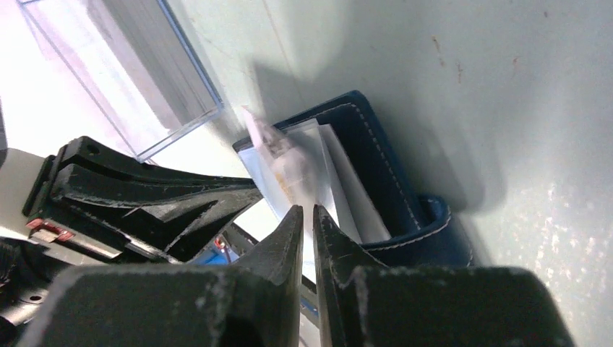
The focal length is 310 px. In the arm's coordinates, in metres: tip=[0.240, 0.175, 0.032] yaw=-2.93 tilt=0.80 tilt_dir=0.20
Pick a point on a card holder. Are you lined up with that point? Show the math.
Card holder: at (429, 241)
Where the gripper would land if it went straight down: (338, 185)
Error right in the picture ≈ 0.052 m
Error up in the picture ≈ 0.034 m (as if seen from straight overhead; perspective puts the point's pixel below the landing spot)
Picture right, in the arm's axes = (cos(yaw), sin(yaw)) = (cos(-2.93), sin(-2.93)) = (-0.978, -0.210)
Picture up, in the arm's axes = (-sin(yaw), cos(yaw)) = (0.210, -0.978)
Move = error right · picture right + error up · picture up = 0.052 · (-0.978, -0.210) + 0.034 · (0.210, -0.978) = (-0.044, -0.044) m
Target = tip + move = (0.240, 0.175) + (-0.044, -0.044) = (0.196, 0.131) m
Length of the move = √((-0.044)² + (-0.044)²) = 0.062 m
Lined up (within 0.02 m)? 0.062 ≥ 0.02, so no
